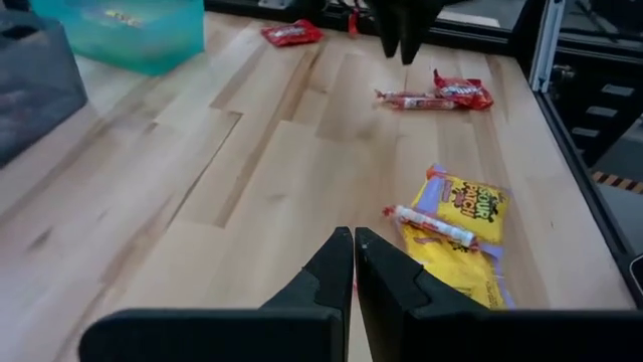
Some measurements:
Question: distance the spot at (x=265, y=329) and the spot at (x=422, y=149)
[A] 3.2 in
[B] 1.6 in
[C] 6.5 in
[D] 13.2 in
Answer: D

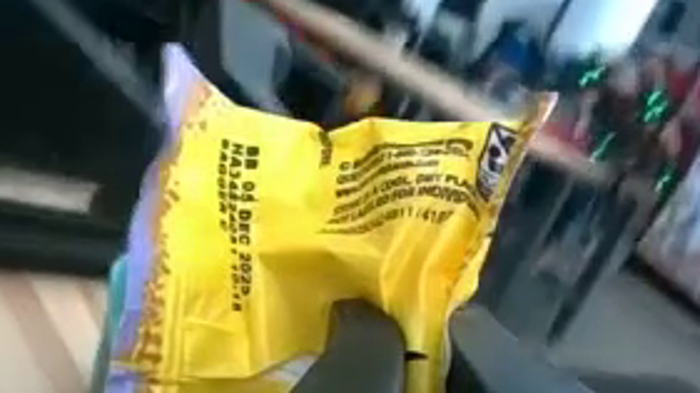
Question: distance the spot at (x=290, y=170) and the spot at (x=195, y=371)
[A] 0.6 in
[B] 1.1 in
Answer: B

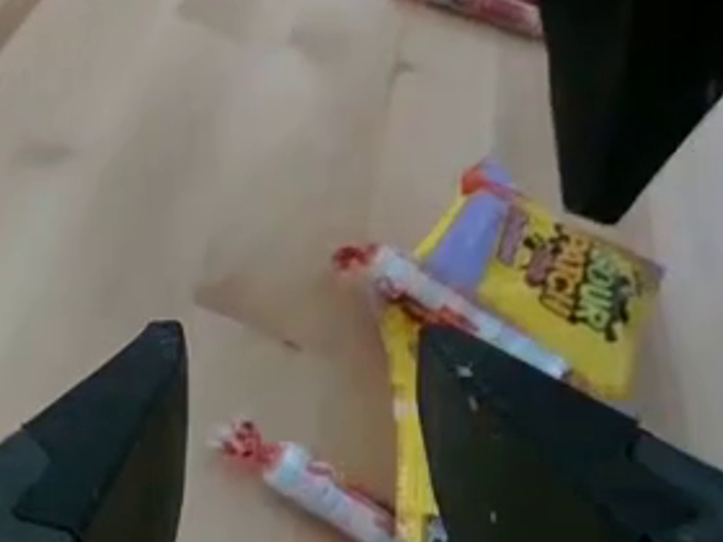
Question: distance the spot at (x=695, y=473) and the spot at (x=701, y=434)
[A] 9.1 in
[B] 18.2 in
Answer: A

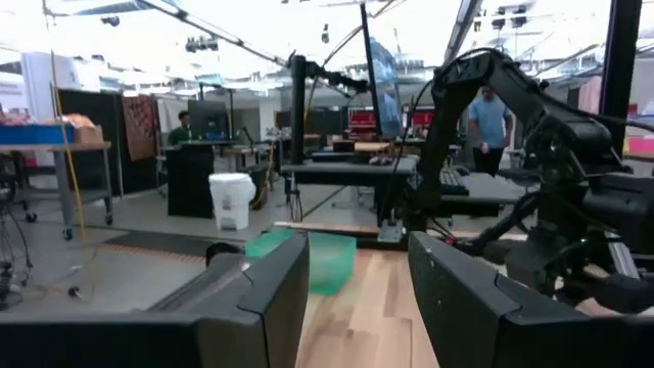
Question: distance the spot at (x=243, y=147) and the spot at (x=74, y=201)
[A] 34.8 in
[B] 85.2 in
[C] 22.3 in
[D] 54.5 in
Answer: B

